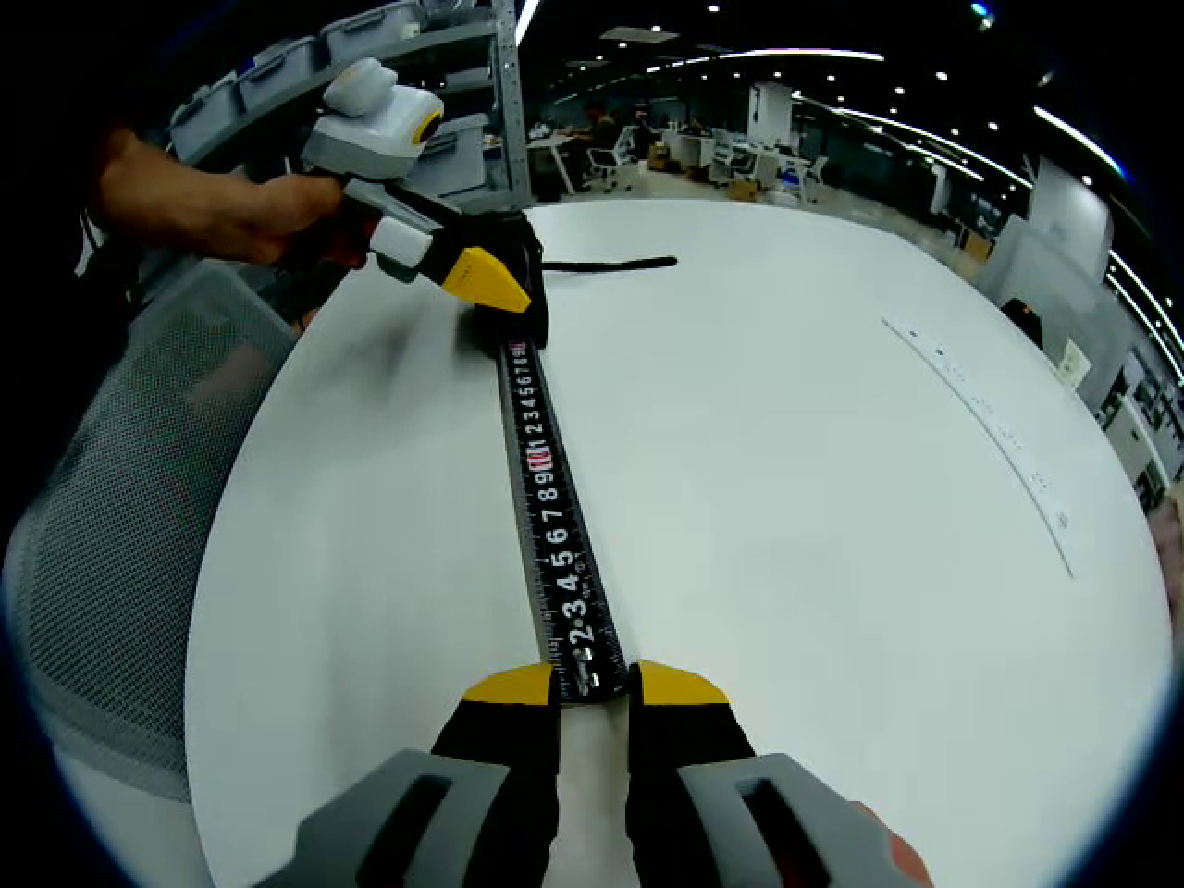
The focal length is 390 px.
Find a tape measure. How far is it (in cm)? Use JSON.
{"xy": [574, 615], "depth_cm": 12.1}
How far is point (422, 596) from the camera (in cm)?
14.5
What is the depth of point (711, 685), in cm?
8.7
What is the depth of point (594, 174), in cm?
326.0
